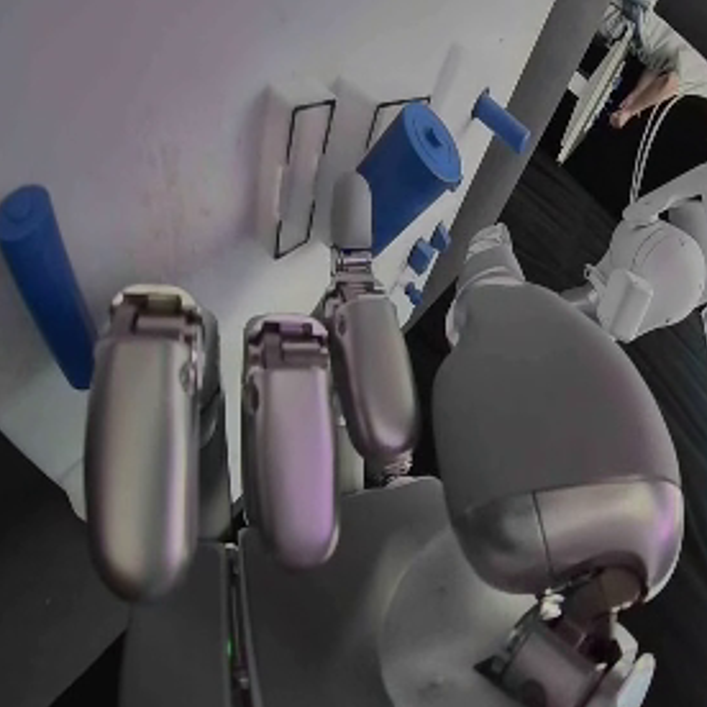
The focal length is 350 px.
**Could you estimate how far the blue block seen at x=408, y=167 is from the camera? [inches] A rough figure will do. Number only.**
4

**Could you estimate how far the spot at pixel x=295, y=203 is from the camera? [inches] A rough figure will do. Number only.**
5

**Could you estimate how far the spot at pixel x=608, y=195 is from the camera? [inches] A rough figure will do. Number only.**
70

